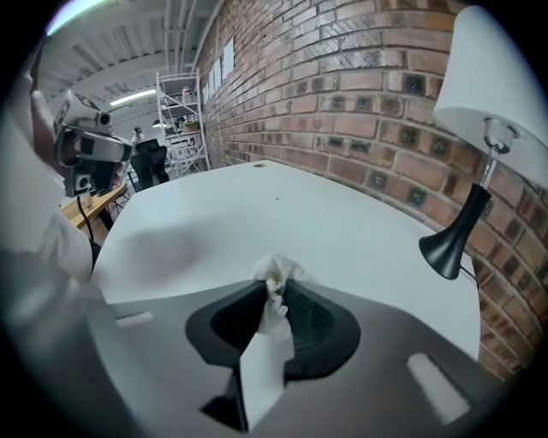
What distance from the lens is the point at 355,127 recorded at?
26.1 cm

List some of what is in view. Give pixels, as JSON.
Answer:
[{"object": "crumpled tissue", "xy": [277, 269]}]

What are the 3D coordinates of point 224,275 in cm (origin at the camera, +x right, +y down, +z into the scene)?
(-5.7, 6.5, 13.5)

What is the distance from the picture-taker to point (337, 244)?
0.172m

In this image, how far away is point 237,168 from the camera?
0.505m

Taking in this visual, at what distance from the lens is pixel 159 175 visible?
4.902ft

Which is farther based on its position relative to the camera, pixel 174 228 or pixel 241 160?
pixel 241 160

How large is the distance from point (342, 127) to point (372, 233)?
0.293m

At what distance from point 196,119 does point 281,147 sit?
2.126 meters

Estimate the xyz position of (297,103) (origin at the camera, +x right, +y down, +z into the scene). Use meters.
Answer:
(0.081, -0.400, 0.363)

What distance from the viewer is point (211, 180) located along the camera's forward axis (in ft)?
1.285

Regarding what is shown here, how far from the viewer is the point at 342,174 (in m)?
0.347

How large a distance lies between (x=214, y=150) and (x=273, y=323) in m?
1.906

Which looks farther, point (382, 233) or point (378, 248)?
point (382, 233)

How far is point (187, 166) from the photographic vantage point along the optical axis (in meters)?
1.918

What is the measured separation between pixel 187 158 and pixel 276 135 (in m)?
2.075

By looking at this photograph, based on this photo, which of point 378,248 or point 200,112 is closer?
point 378,248

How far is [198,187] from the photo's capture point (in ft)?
1.124
